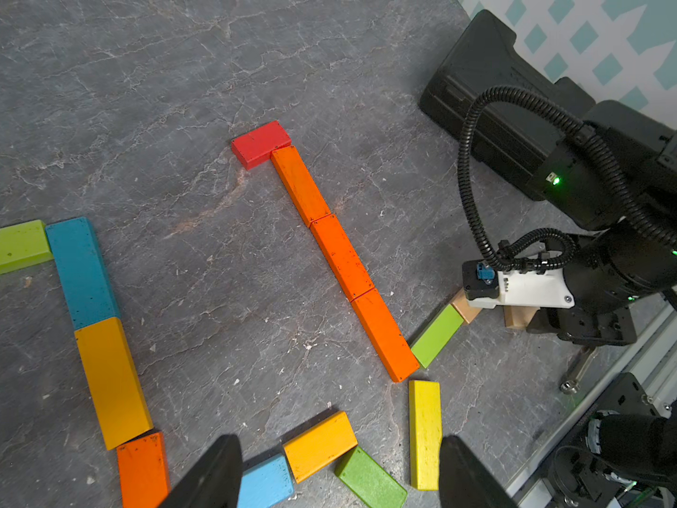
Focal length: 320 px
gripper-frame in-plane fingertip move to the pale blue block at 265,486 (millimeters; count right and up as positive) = [-57, -166]
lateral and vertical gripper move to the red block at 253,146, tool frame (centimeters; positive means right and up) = [-9.1, 4.9]
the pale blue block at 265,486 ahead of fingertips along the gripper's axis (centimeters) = 9.1
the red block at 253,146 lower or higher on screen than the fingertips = higher
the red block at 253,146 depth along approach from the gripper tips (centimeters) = 30.6
